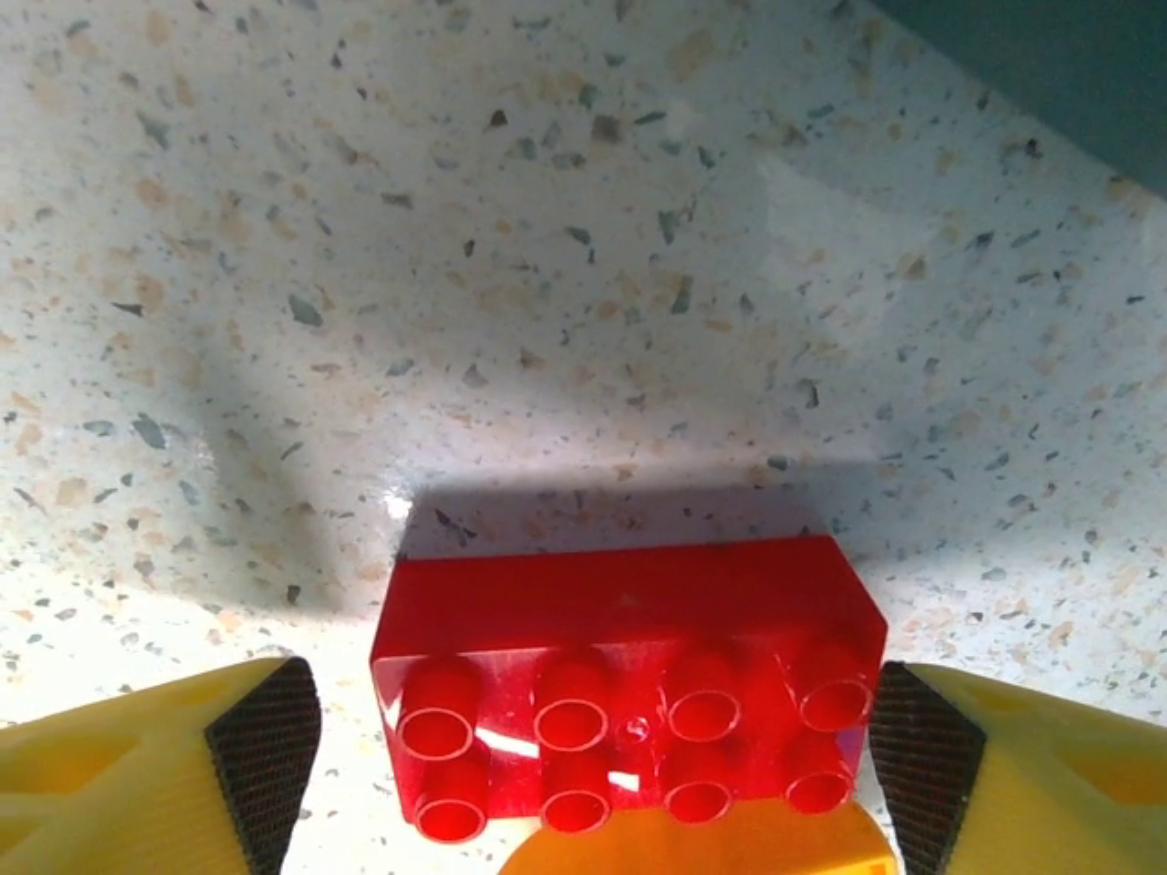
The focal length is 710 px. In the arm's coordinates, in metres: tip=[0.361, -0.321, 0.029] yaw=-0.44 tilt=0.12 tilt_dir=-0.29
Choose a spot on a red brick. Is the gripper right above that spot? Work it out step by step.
Red brick: at (620, 622)
Where the gripper would land: (593, 697)
Gap right in the picture ≈ 0.004 m
Gap up in the picture ≈ 0.012 m
Picture right, in the arm's axes = (cos(yaw), sin(yaw)) = (cos(-0.44), sin(-0.44)) = (0.905, -0.426)
Picture up, in the arm's axes = (-sin(yaw), cos(yaw)) = (0.426, 0.905)
Move = gap right · picture right + gap up · picture up = 0.004 · (0.905, -0.426) + 0.012 · (0.426, 0.905) = (0.009, 0.009) m
New position = tip + move = (0.361, -0.321) + (0.009, 0.009) = (0.370, -0.312) m
Length of the move = √(0.009² + 0.009²) = 0.013 m
Lined up (within 0.02 m)? 0.013 < 0.02, so yes
